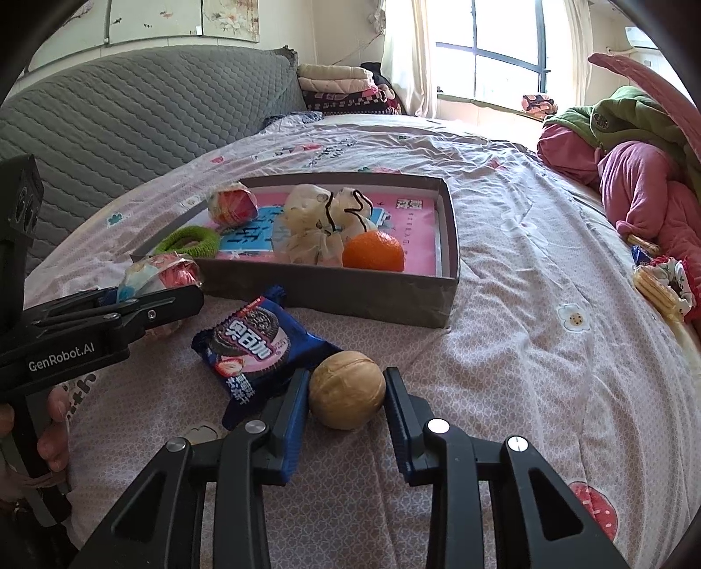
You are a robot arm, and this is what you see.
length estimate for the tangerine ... 3.8 centimeters.
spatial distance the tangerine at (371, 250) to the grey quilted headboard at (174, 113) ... 104.1 centimeters.
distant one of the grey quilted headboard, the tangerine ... The grey quilted headboard.
